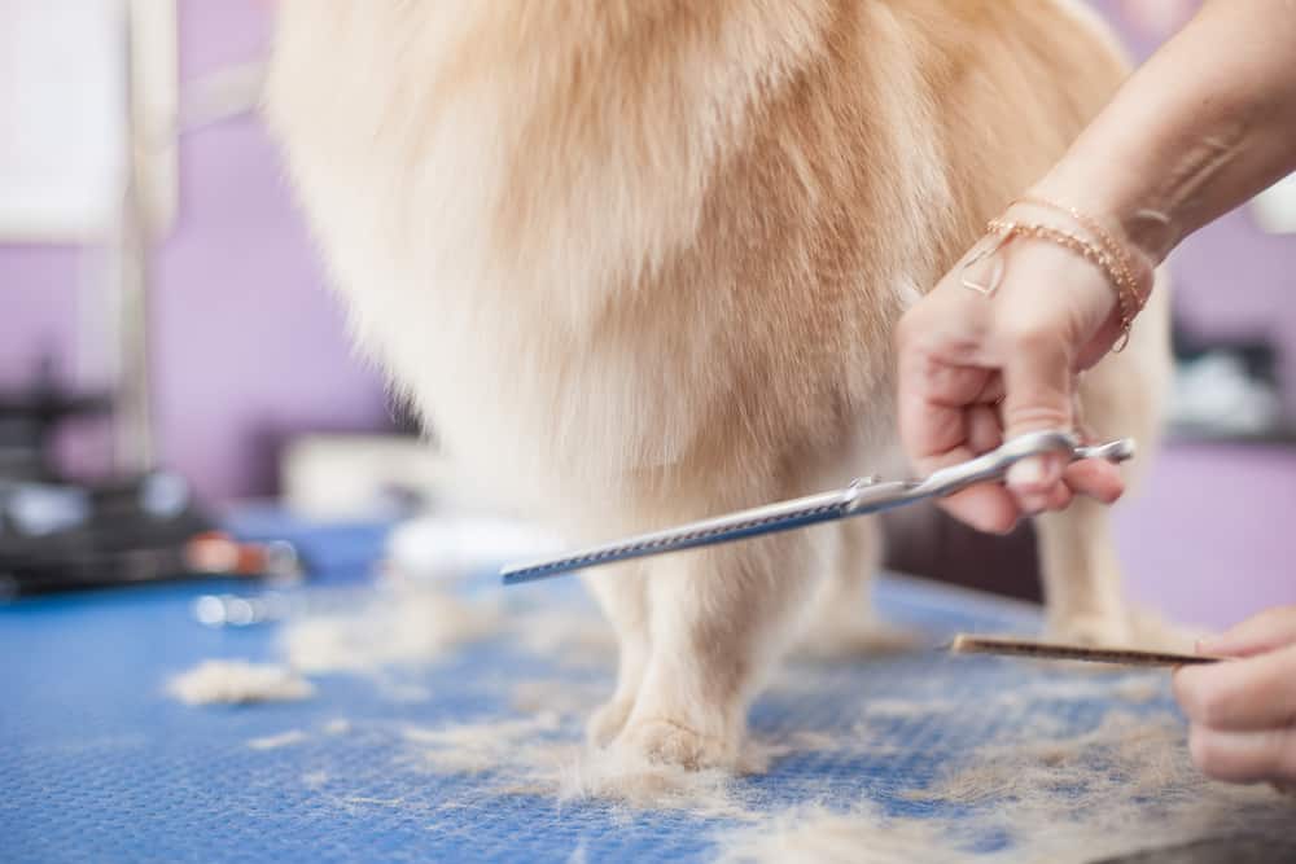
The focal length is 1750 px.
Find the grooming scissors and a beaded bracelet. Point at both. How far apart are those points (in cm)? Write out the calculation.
Grooming scissors: at (827, 504), depth ≈ 56.9 cm
Beaded bracelet: at (1076, 245), depth ≈ 54.2 cm
Gap in the image plane ≈ 11.0 cm
Depth gap = 56.9 - 54.2 = 2.7 cm
Straight-line distance = √(gap in the image plane² + depth gap²) = √(11.0² + 2.7²) = 11.3 cm
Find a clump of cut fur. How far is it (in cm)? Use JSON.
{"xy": [239, 684], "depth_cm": 78.4}
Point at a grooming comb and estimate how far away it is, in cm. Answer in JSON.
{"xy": [1075, 652], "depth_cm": 56.4}
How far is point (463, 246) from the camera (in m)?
0.644
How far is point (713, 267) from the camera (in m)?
0.628
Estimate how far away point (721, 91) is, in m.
0.623
